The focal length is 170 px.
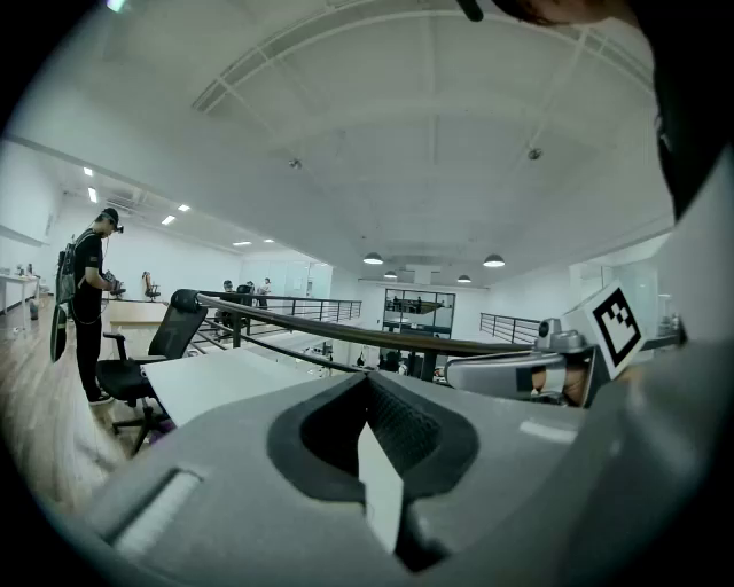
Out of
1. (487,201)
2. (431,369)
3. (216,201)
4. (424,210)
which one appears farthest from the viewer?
(424,210)

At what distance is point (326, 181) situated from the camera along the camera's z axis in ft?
10.714

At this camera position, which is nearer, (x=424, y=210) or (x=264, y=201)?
(x=264, y=201)

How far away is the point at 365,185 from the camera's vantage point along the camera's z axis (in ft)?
11.032

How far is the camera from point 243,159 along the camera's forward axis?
1988 mm

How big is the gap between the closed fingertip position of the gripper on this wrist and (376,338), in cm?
76.1

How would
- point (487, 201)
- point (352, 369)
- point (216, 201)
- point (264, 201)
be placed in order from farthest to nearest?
point (487, 201), point (264, 201), point (216, 201), point (352, 369)

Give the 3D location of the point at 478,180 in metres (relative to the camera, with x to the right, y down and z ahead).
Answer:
(2.190, -2.184, 2.721)

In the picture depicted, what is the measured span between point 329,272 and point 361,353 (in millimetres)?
4031

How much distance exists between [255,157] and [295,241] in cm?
194.3

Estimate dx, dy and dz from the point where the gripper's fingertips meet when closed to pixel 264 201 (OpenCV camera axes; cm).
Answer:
(-187.4, -168.6, 254.6)

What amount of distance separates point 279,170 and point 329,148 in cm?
103.9

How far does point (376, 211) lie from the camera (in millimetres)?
4250

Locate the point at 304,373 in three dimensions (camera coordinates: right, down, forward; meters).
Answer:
(-0.332, 0.433, 0.831)

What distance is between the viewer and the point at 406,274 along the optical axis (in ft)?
24.118

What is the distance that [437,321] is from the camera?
6.964 m

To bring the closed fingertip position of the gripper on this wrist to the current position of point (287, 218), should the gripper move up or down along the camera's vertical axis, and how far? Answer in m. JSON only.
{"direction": "up", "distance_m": 1.582}

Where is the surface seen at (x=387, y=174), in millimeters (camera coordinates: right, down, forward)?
(385, -2303, 3032)

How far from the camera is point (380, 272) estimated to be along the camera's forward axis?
7.542 m

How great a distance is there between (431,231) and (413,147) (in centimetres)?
278.7

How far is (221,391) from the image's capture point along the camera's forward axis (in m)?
0.500

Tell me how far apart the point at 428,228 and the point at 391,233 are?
1.140 meters

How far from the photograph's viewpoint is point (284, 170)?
8.952ft

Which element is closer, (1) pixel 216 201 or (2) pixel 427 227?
(1) pixel 216 201

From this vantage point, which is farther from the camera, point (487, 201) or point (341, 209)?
point (341, 209)

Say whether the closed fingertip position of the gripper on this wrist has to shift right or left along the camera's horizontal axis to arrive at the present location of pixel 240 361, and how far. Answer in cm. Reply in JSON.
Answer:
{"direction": "left", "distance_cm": 70.4}

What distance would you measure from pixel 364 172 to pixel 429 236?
3014 mm
